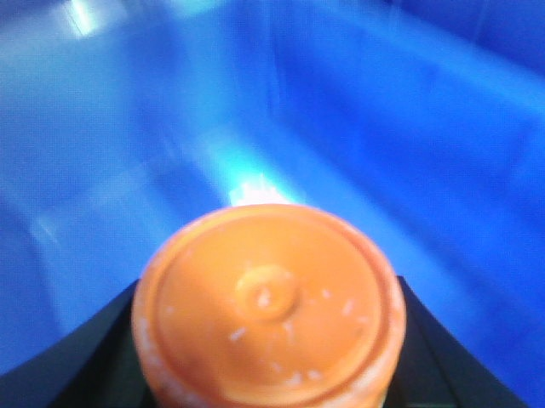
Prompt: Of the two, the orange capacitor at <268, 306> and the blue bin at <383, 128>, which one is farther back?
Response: the blue bin

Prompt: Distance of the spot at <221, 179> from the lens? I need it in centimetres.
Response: 40.9 centimetres

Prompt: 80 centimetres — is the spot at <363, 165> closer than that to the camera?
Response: yes

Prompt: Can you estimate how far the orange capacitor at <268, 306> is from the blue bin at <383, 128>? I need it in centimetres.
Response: 28.8 centimetres

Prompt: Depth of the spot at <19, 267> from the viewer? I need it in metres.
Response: 0.341 metres

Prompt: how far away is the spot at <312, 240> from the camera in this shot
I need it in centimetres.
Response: 8.9 centimetres

